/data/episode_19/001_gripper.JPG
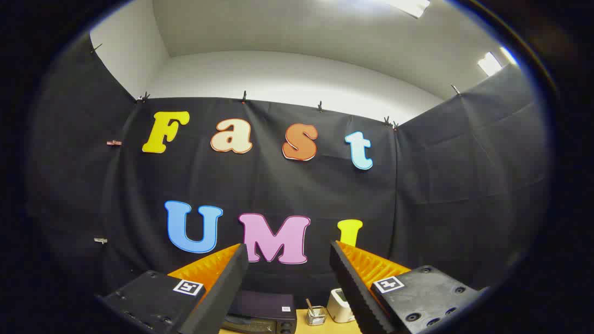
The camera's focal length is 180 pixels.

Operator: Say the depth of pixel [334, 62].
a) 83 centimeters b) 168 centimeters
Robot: b) 168 centimeters
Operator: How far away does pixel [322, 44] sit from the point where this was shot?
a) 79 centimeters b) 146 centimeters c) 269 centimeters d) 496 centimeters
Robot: b) 146 centimeters
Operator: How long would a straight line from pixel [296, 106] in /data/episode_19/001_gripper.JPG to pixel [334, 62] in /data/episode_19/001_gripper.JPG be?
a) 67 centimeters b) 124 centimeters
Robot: b) 124 centimeters
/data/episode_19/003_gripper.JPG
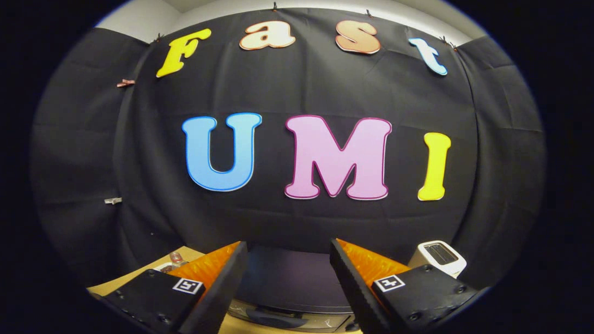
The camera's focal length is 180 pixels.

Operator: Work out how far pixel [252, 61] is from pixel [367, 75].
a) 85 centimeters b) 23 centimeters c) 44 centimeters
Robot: c) 44 centimeters
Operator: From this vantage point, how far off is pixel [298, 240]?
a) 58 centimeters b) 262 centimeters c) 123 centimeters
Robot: a) 58 centimeters
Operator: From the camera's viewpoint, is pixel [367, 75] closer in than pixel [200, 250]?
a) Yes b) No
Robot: a) Yes
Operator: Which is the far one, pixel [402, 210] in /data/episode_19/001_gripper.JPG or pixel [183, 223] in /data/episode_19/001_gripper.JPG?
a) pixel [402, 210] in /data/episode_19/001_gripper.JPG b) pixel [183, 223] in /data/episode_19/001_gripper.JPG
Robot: a) pixel [402, 210] in /data/episode_19/001_gripper.JPG
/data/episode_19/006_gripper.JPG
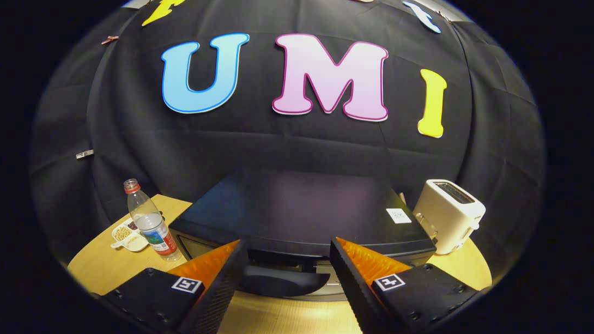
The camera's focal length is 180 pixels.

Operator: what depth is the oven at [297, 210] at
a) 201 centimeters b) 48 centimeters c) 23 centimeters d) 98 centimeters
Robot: c) 23 centimeters
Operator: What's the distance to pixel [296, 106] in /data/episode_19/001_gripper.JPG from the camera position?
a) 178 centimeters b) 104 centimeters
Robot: b) 104 centimeters
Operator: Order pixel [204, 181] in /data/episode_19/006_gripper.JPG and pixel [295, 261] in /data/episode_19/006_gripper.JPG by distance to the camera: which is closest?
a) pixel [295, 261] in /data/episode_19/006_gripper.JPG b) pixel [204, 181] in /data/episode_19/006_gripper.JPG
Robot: a) pixel [295, 261] in /data/episode_19/006_gripper.JPG
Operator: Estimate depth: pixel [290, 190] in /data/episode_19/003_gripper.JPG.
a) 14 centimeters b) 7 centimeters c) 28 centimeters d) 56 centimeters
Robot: d) 56 centimeters
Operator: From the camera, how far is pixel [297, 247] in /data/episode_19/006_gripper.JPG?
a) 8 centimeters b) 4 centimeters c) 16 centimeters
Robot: c) 16 centimeters
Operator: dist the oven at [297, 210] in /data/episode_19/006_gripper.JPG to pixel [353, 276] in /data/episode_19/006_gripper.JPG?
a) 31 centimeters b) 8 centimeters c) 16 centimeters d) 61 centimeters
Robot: c) 16 centimeters
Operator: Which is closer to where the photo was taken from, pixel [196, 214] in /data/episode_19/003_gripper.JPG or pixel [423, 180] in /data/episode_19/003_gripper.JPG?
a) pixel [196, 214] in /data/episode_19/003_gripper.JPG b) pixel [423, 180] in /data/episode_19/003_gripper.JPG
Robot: b) pixel [423, 180] in /data/episode_19/003_gripper.JPG
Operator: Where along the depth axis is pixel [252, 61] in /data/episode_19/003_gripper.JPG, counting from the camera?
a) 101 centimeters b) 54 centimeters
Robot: b) 54 centimeters
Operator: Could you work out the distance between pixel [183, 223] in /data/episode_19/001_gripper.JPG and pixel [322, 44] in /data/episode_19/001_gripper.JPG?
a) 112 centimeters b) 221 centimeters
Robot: b) 221 centimeters
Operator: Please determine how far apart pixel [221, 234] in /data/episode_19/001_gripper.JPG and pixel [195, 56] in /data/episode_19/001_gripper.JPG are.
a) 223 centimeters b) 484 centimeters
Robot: a) 223 centimeters
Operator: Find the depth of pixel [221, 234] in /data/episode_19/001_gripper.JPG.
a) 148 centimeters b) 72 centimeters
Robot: b) 72 centimeters
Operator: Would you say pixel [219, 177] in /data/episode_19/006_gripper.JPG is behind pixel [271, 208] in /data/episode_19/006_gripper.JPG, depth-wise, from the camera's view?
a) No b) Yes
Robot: b) Yes
